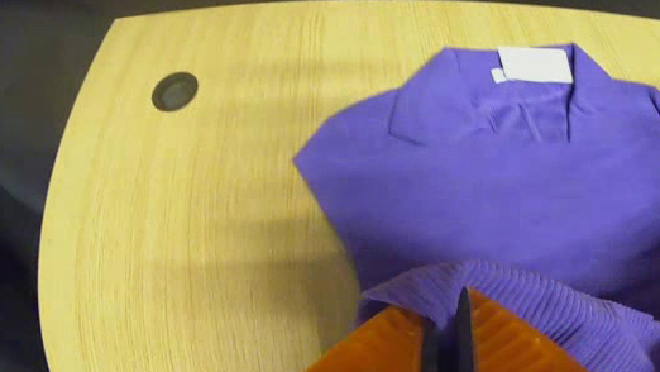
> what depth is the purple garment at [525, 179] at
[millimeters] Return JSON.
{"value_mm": 342}
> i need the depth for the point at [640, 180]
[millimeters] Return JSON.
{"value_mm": 320}
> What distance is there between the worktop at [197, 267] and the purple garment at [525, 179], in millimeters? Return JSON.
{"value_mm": 311}
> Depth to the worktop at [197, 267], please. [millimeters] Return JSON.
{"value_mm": 341}
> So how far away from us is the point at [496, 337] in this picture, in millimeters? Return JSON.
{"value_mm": 107}
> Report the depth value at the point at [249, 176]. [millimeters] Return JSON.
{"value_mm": 375}
